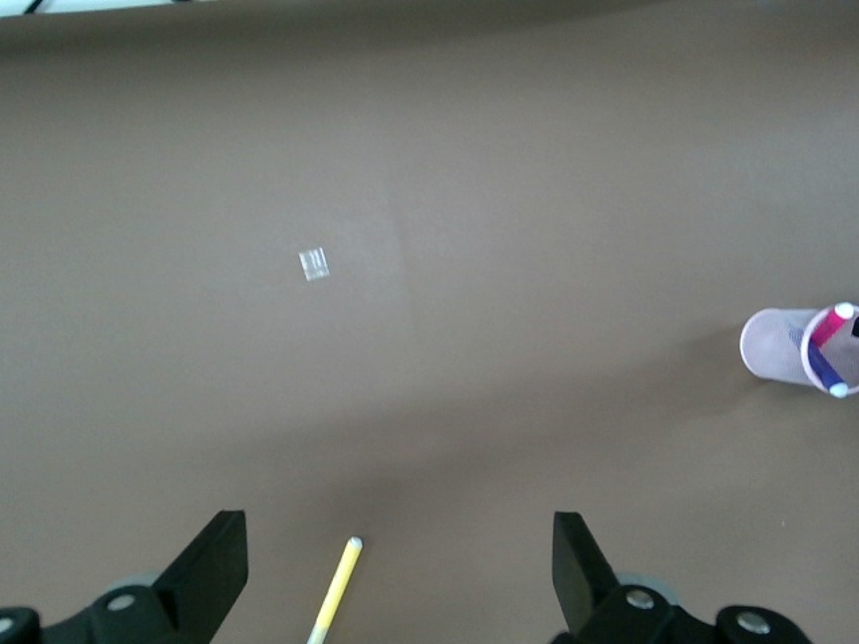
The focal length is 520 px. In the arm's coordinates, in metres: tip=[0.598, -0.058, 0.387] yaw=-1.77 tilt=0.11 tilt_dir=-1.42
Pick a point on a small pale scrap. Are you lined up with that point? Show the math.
Small pale scrap: at (314, 264)
Going straight down, the gripper lands at: (386, 368)
Offset right in the picture ≈ -0.072 m
Offset up in the picture ≈ 0.112 m
Picture right, in the arm's axes = (cos(yaw), sin(yaw)) = (cos(-1.77), sin(-1.77)) = (-0.198, -0.980)
Picture up, in the arm's axes = (-sin(yaw), cos(yaw)) = (0.980, -0.198)
Move = offset right * picture right + offset up * picture up = -0.072 * (-0.198, -0.980) + 0.112 * (0.980, -0.198) = (0.124, 0.048) m
New position = tip + move = (0.598, -0.058) + (0.124, 0.048) = (0.722, -0.010) m
Distance to move = sqrt(0.124^2 + 0.048^2) = 0.133 m
Lined up (within 0.02 m)? 0.133 >= 0.02, so no
